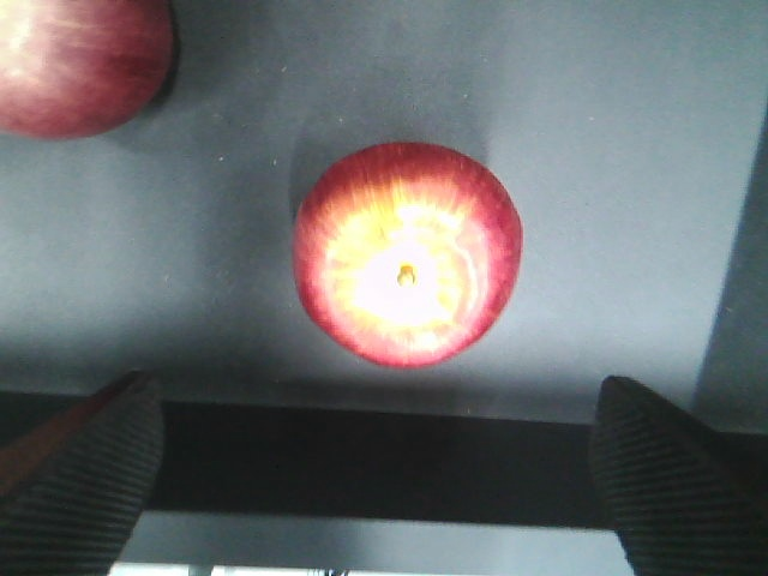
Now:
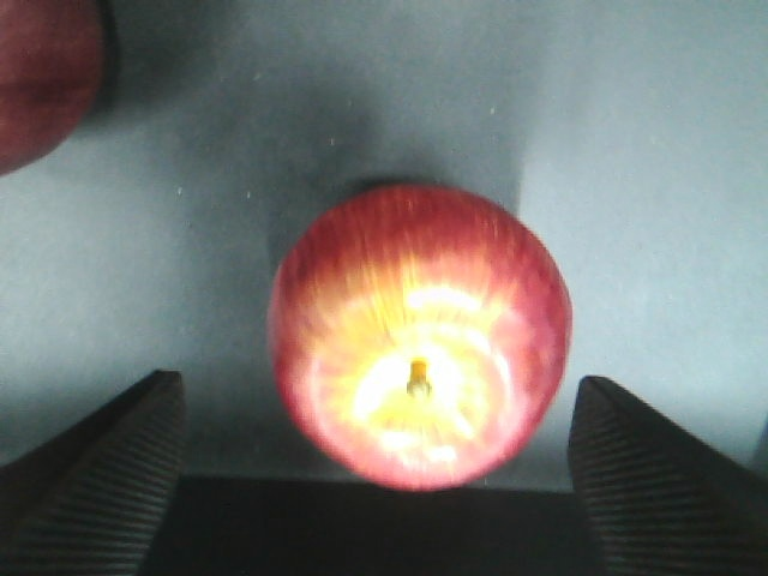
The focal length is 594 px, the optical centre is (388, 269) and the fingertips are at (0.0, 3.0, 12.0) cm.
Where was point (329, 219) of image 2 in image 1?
[339, 163]
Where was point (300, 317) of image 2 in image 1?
[319, 226]
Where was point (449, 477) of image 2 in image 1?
[430, 354]
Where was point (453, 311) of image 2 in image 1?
[429, 218]
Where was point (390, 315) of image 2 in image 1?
[384, 219]
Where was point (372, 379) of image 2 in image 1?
[371, 271]
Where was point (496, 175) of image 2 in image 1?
[469, 147]
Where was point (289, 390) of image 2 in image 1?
[310, 285]
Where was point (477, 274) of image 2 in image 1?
[446, 190]
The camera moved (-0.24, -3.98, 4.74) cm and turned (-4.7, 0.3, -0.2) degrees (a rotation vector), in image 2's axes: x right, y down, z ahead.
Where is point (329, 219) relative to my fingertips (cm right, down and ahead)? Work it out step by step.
Match in image 1: (339, 163)
Lens distortion: small
Corrected for the turn = (339, 163) rotated by (4.7, -0.3, 0.2) degrees = (335, 112)
Disparity in y = 112 - 219 = -107 px
Pixels from centre = 112 - 269 = -157 px
Depth = (focal length * move down - pixels from centre * move ahead) / disparity = (594 * (-3.98) - (-157) * 4.74) / (-107) = (-2364.12 - (-744.18)) / (-107) = -1619.94 / (-107) = 15.1 cm
Right of the camera = (x - centre x) * depth / focal length = (329 - 388) * 15.1 / 594 = -1.5 cm
Down from the camera = (y - centre y) * depth / focal length = (219 - 269) * 15.1 / 594 = -1.3 cm
From the fingertips = (right, down, depth) - fingertips = (-1.5, -1.3, 15.1) - (0.0, 3.0, 12.0) = (-1.5, -4.3, 3.1) cm
Would the fingertips close on that exact spot? no
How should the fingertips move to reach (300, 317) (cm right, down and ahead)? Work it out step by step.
Match in image 1: (319, 226)
Lens distortion: small
Corrected for the turn = (319, 226) rotated by (4.7, -0.3, 0.2) degrees = (315, 176)
Disparity in y = 176 - 317 = -141 px
Pixels from centre = 176 - 269 = -93 px
Depth = (focal length * move down - pixels from centre * move ahead) / disparity = (594 * (-3.98) - (-93) * 4.74) / (-141) = (-2364.12 - (-440.82)) / (-141) = -1923.3 / (-141) = 13.6 cm
Right of the camera = (x - centre x) * depth / focal length = (300 - 388) * 13.6 / 594 = -2.0 cm
Down from the camera = (y - centre y) * depth / focal length = (317 - 269) * 13.6 / 594 = 1.1 cm
From the fingertips = (right, down, depth) - fingertips = (-2.0, 1.1, 13.6) - (0.0, 3.0, 12.0) = (-2.0, -1.9, 1.6) cm
Would the fingertips close on that exact spot? no
